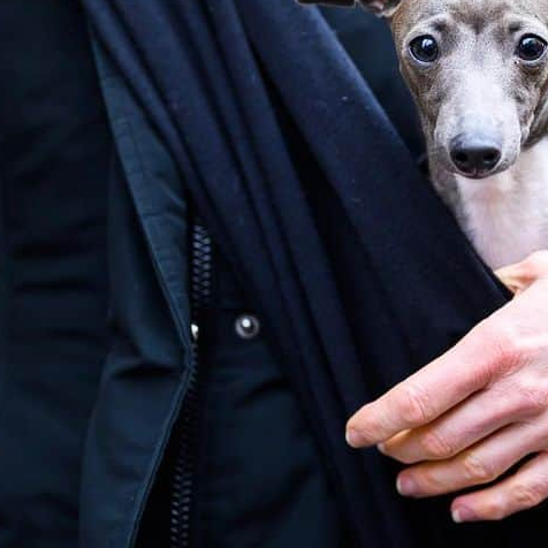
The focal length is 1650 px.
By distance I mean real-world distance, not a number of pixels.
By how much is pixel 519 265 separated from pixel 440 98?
6.0 inches

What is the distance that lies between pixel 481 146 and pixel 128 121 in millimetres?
410

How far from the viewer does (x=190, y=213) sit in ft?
4.94

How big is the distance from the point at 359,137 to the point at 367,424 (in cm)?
25

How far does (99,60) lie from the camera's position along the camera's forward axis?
154 centimetres

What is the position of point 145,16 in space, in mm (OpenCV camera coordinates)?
(-117, -235, 1508)

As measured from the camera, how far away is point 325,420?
1450mm

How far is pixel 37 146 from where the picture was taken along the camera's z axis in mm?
1629

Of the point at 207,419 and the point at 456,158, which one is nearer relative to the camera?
the point at 456,158

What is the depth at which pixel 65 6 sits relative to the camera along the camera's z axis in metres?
1.62

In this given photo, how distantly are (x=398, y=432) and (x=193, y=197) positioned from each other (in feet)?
1.00

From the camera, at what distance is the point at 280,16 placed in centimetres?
144

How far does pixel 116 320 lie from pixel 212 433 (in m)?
0.14

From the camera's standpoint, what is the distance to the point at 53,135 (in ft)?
5.32

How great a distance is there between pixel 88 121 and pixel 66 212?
92 mm

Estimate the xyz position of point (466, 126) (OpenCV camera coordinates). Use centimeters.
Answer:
(15, -11, 124)

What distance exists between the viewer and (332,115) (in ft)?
4.64

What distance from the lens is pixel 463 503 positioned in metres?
1.35

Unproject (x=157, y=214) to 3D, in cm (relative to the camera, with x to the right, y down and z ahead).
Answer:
(-10, -5, 149)
